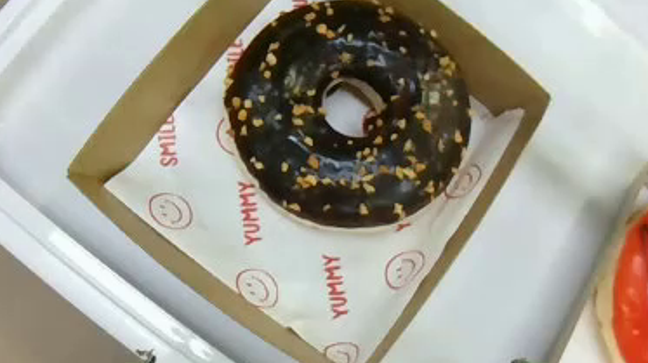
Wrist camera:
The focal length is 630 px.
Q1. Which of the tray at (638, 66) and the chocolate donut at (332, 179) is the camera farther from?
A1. The tray lies farther out.

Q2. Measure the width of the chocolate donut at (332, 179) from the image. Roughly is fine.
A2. 9cm, roughly.

